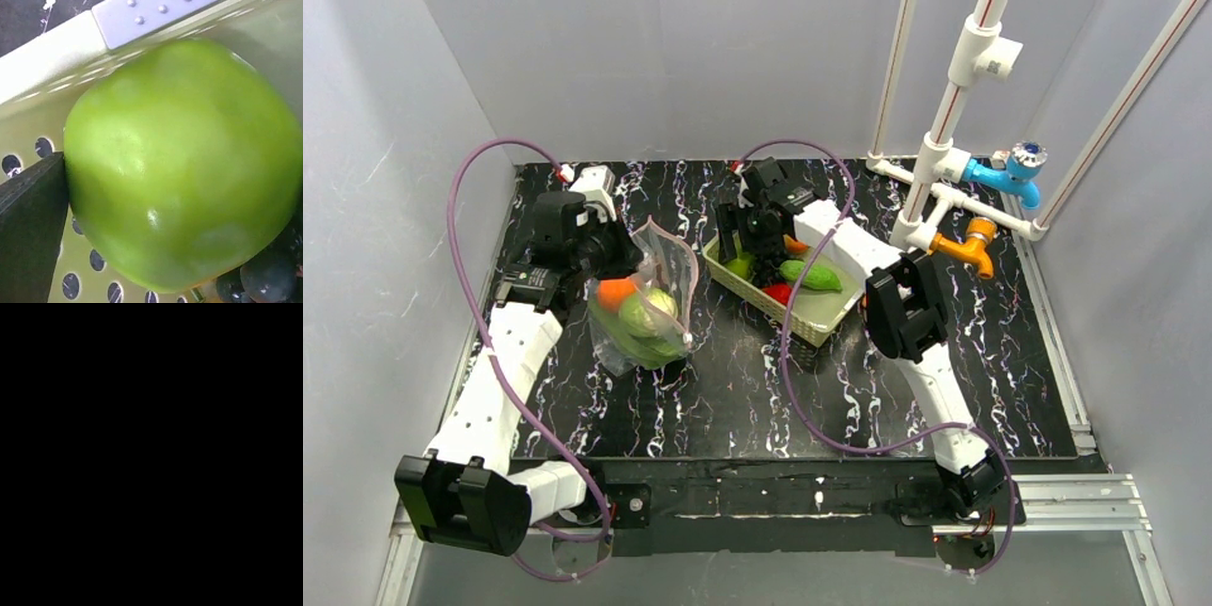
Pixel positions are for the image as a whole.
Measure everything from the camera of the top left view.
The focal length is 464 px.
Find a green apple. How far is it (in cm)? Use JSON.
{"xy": [185, 149], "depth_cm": 11.9}
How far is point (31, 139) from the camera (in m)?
0.157
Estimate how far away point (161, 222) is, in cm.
12.0
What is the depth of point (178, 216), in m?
0.119
